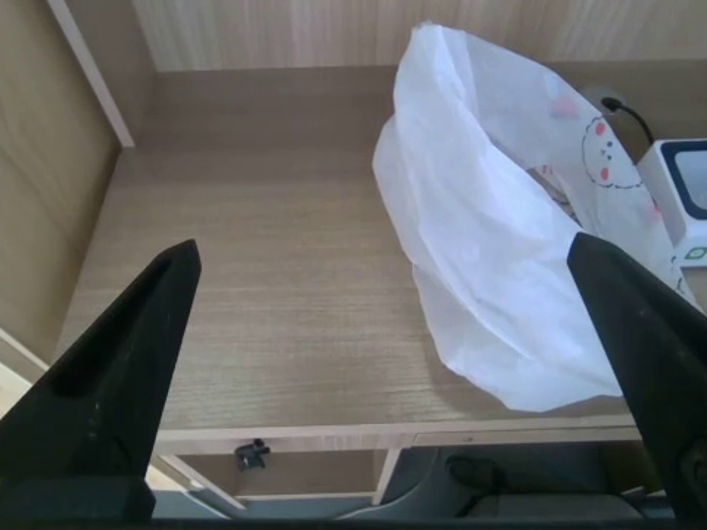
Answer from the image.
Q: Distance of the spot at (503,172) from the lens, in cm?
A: It's about 35.5 centimeters away.
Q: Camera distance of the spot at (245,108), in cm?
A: Looks like 59.6 centimeters.
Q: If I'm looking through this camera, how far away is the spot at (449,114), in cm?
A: Its depth is about 37.4 centimeters.
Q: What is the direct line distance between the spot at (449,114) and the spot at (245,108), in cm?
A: ~31.3 centimeters
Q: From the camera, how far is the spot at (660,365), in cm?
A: Its depth is about 9.1 centimeters.
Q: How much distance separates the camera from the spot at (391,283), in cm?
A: 45.6 centimeters from the camera.
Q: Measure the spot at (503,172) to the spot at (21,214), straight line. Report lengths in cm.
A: About 40.2 centimeters.
